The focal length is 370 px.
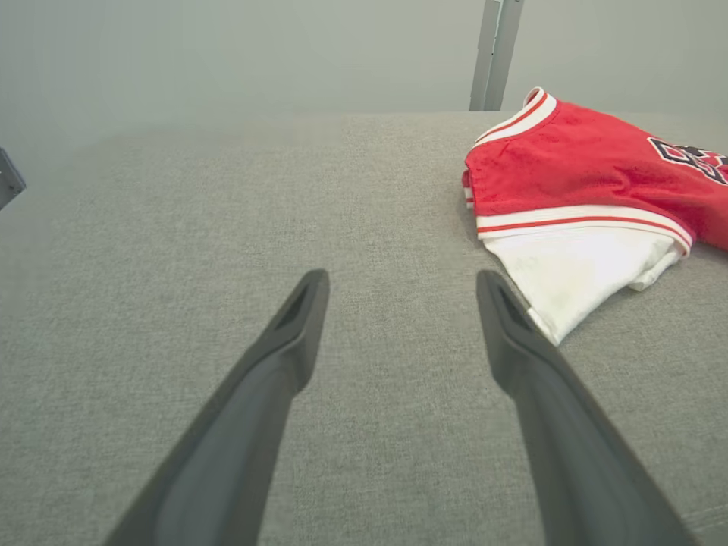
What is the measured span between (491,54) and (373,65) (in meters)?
0.239

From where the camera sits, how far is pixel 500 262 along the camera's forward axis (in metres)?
0.246

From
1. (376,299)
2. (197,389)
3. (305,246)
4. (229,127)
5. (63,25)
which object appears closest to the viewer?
(197,389)

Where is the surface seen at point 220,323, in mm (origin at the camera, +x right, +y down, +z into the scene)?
(-82, 29, 219)

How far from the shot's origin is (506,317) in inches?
3.24

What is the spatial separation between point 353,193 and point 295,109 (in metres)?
0.530

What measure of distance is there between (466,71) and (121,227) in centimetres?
69.6

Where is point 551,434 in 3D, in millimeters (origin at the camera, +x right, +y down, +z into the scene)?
(31, 27, 60)

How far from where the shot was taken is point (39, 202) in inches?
13.06

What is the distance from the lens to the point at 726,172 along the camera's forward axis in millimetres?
258

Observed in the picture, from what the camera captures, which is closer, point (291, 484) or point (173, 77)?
point (291, 484)

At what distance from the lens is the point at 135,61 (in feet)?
2.194

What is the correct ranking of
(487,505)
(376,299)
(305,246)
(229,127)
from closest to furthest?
(487,505) < (376,299) < (305,246) < (229,127)

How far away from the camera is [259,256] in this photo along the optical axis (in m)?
0.255

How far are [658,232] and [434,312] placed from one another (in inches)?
6.25

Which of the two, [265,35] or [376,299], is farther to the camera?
[265,35]

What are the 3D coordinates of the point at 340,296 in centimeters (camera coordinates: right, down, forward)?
(-1.5, 1.4, 23.0)

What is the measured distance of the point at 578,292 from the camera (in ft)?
0.677

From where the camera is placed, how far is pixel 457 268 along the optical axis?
0.800ft

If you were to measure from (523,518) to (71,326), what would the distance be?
0.260 metres

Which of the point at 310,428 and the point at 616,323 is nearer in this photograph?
the point at 310,428

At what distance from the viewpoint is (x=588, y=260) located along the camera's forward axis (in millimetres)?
216

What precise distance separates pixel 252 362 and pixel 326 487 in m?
0.120
